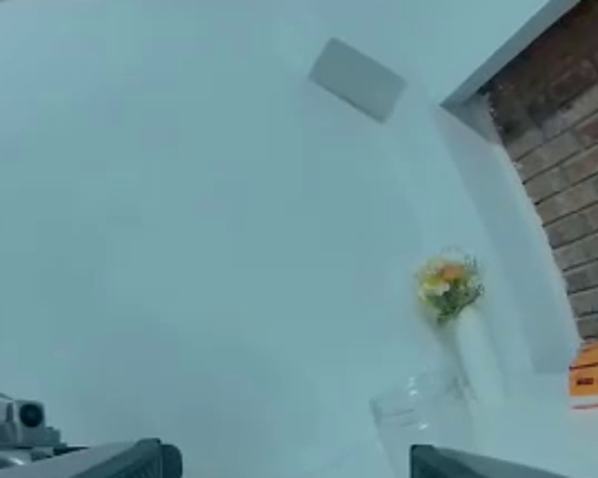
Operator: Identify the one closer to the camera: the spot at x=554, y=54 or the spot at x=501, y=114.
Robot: spot at x=554, y=54
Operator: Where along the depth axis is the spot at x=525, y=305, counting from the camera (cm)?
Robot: 63.9
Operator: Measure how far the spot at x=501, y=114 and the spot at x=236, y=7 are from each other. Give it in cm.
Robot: 76.8
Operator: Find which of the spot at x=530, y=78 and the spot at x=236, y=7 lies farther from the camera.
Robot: spot at x=236, y=7
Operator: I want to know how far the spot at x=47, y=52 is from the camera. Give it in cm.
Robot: 63.2
